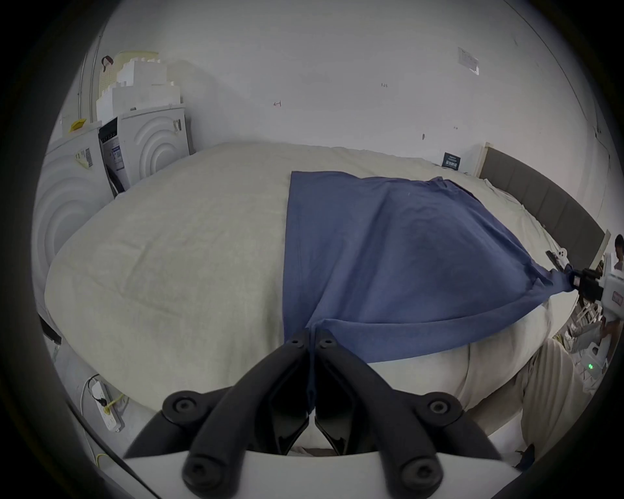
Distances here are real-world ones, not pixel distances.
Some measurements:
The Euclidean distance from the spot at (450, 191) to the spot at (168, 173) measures 37.9 in.
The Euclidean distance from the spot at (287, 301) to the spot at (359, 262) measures 4.0 in.
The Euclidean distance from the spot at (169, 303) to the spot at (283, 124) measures 45.9 in.
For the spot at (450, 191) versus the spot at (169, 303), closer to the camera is the spot at (169, 303).
